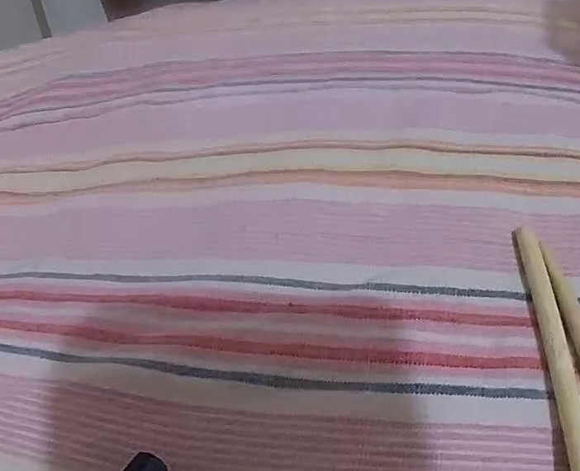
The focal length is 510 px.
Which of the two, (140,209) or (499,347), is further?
(140,209)

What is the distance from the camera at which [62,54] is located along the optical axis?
0.331 metres

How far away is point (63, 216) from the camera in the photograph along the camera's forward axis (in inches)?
7.34

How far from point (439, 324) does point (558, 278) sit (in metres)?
0.038

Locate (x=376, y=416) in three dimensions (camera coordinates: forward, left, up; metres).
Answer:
(0.110, -0.019, -0.041)

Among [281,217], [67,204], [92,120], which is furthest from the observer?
[92,120]

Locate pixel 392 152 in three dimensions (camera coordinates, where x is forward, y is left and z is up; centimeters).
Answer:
(17.9, -3.6, 3.0)

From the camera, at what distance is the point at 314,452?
10.7 cm

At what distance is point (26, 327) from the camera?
0.149 metres

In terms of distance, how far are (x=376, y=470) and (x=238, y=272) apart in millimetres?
71

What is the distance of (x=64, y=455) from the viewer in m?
0.116

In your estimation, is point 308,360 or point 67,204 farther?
point 67,204

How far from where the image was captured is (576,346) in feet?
0.371

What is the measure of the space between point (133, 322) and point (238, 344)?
3.4 cm

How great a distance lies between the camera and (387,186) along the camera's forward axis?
16.5 cm

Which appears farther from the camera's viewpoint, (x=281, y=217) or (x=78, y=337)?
(x=281, y=217)

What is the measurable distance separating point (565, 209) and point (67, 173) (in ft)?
0.641

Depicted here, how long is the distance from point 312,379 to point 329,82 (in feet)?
0.474

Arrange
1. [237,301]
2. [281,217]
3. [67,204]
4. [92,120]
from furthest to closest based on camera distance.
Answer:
1. [92,120]
2. [67,204]
3. [281,217]
4. [237,301]

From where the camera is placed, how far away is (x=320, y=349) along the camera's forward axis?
126mm

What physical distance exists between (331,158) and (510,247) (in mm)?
71

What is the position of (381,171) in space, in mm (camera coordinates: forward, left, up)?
(171, -30, 22)

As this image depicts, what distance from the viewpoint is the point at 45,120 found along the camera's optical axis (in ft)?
0.832
